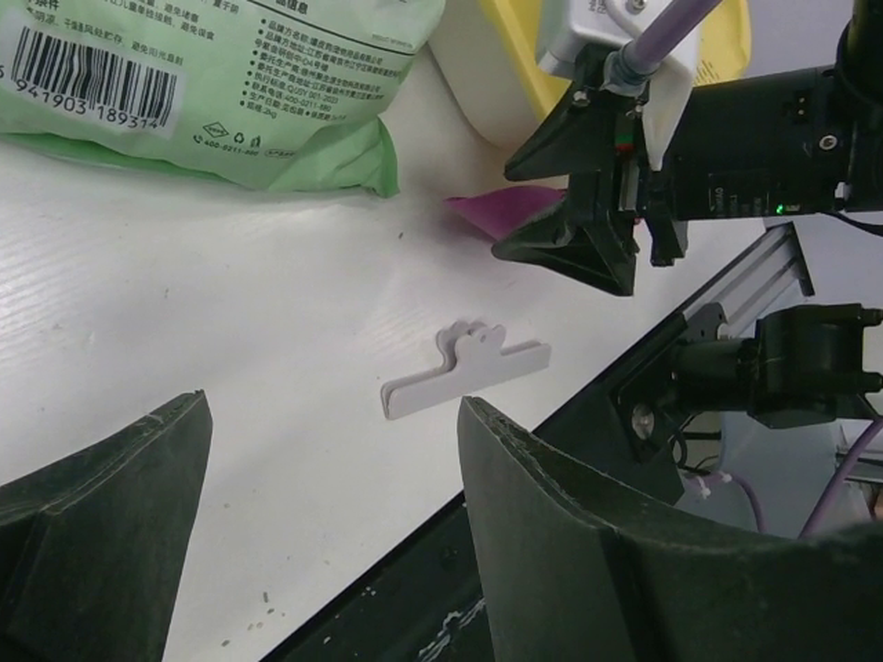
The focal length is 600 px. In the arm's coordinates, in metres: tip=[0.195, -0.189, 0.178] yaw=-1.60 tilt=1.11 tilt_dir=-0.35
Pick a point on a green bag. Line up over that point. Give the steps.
Green bag: at (235, 90)
Where the gripper would land: (160, 409)
Gap right in the picture ≈ 0.007 m
Gap up in the picture ≈ 0.137 m
Picture right, in the arm's axes = (cos(yaw), sin(yaw)) = (cos(-1.60), sin(-1.60)) = (-0.029, -1.000)
Picture up, in the arm's axes = (-sin(yaw), cos(yaw)) = (1.000, -0.029)
Move = gap right * picture right + gap up * picture up = 0.007 * (-0.029, -1.000) + 0.137 * (1.000, -0.029) = (0.137, -0.011) m
Goal = tip + move = (0.195, -0.189) + (0.137, -0.011) = (0.332, -0.200) m
Distance to move = sqrt(0.137^2 + (-0.011)^2) = 0.137 m
Lined up already (within 0.02 m)? 0.137 >= 0.02, so no
